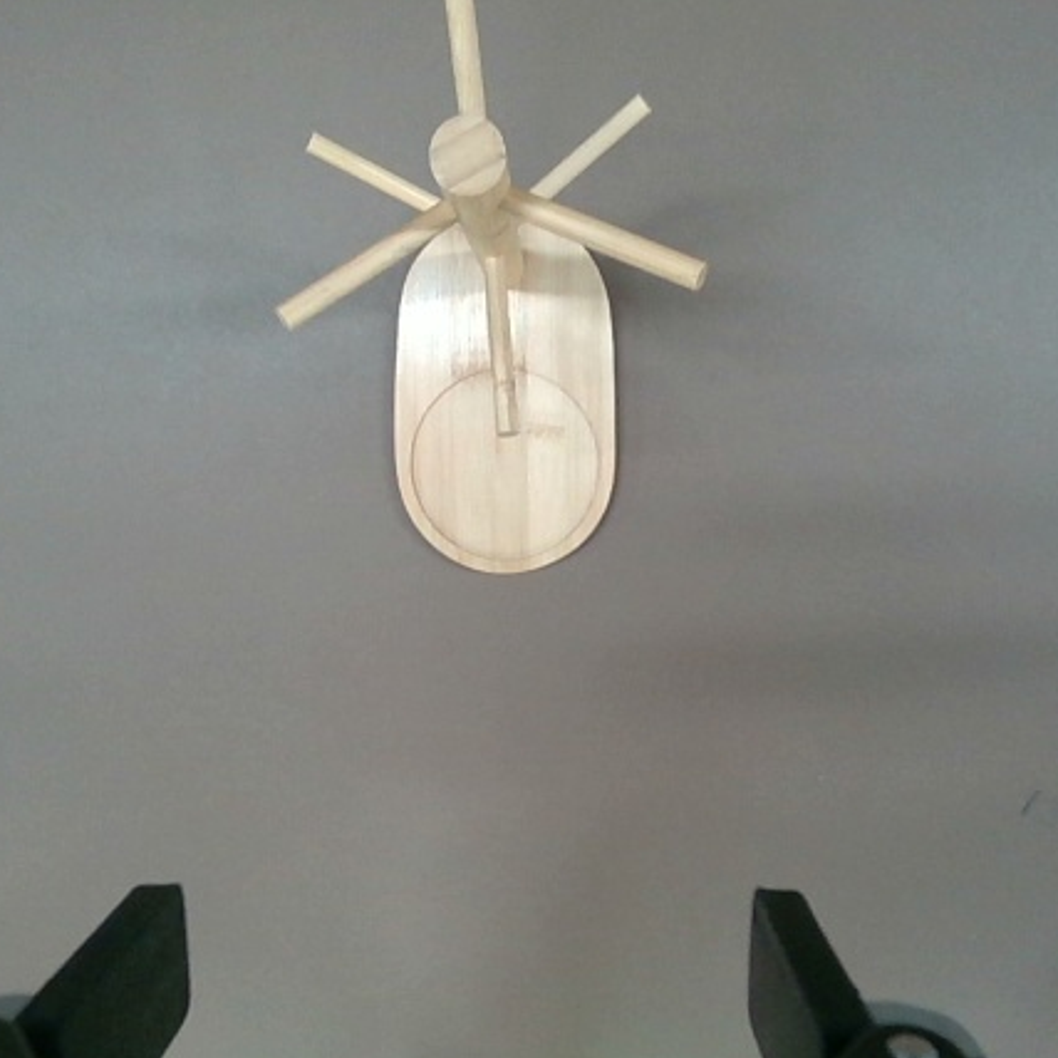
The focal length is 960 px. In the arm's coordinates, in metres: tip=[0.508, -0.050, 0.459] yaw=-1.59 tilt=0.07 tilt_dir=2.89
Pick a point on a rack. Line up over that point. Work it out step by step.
Rack: pixel (501, 350)
Where the gripper would land: (523, 570)
Gap right in the picture ≈ -0.006 m
Gap up in the picture ≈ 0.127 m
Picture right, in the arm's axes = (cos(yaw), sin(yaw)) = (cos(-1.59), sin(-1.59)) = (-0.019, -1.000)
Picture up, in the arm's axes = (-sin(yaw), cos(yaw)) = (1.000, -0.019)
Move = gap right × picture right + gap up × picture up = -0.006 × (-0.019, -1.000) + 0.127 × (1.000, -0.019) = (0.127, 0.004) m
Goal = tip + move = (0.508, -0.050) + (0.127, 0.004) = (0.635, -0.046) m
Length of the move = √(0.127² + 0.004²) = 0.127 m
Already lined up (within 0.02 m)? 0.127 ≥ 0.02, so no
